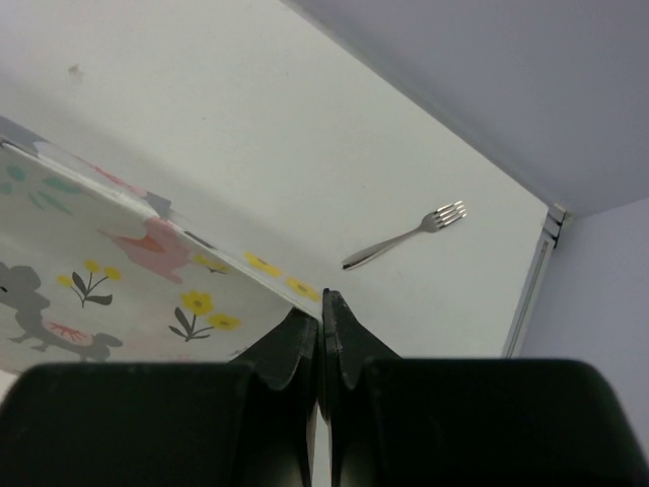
the spot at pixel x=251, y=19 camera depth ... 52 cm
the spot at pixel x=500, y=82–the spot at pixel x=494, y=334 distance ... 33 cm
depth of the spot at pixel x=500, y=82 ... 51 cm
the spot at pixel x=283, y=205 depth from viewpoint ... 47 cm
the spot at pixel x=321, y=106 z distance from camera ... 52 cm
